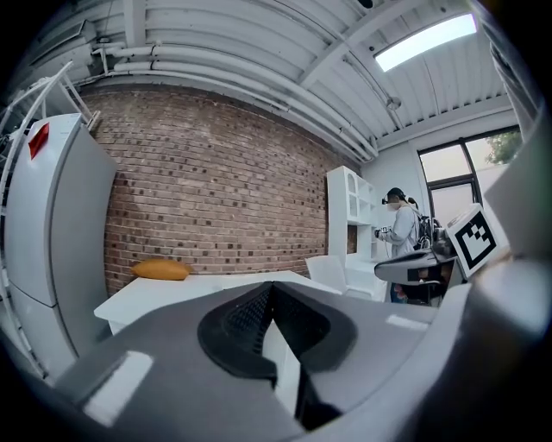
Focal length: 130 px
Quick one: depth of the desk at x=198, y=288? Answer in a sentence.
The desk at x=198, y=288 has a depth from the camera of 0.66 meters.

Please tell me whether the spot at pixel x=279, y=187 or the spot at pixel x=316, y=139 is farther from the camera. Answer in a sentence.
Of the two, the spot at pixel x=279, y=187 and the spot at pixel x=316, y=139, the farther is the spot at pixel x=316, y=139.

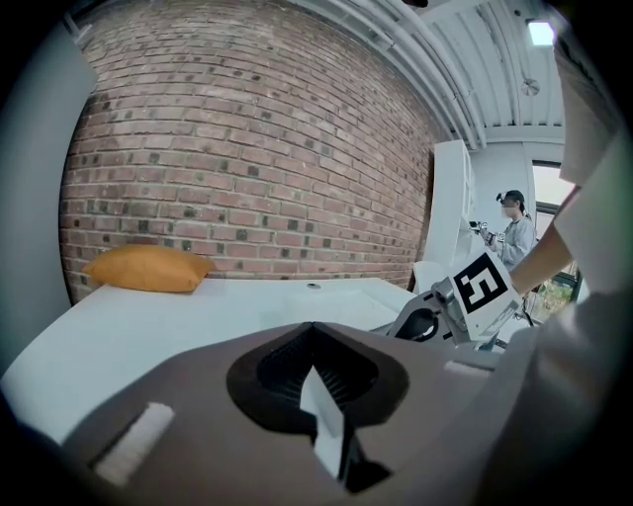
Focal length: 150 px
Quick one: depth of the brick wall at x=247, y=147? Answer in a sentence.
The brick wall at x=247, y=147 has a depth from the camera of 0.45 meters.

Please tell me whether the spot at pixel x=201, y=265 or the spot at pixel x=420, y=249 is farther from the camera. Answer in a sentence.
Of the two, the spot at pixel x=201, y=265 and the spot at pixel x=420, y=249, the farther is the spot at pixel x=420, y=249.

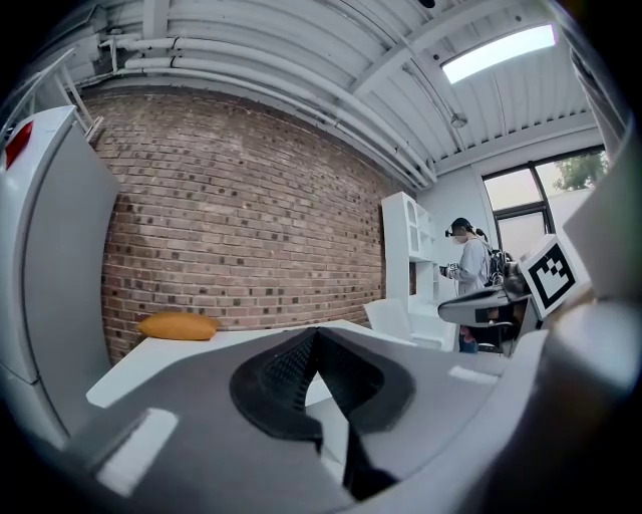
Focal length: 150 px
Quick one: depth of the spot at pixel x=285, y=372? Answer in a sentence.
The spot at pixel x=285, y=372 has a depth from the camera of 0.07 meters.

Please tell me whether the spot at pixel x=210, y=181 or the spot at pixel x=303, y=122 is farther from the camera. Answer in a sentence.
Of the two, the spot at pixel x=210, y=181 and the spot at pixel x=303, y=122, the farther is the spot at pixel x=303, y=122.

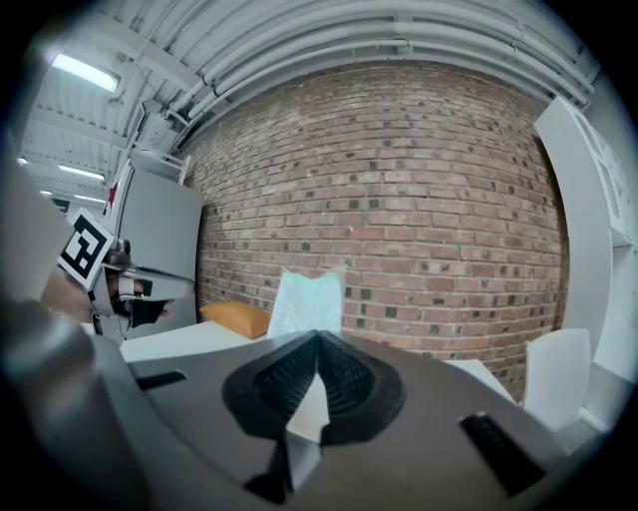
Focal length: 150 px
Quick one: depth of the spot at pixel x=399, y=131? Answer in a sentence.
The spot at pixel x=399, y=131 has a depth from the camera of 0.53 meters.

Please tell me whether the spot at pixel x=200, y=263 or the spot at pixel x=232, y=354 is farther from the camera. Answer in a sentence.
Of the two, the spot at pixel x=200, y=263 and the spot at pixel x=232, y=354, the farther is the spot at pixel x=200, y=263.

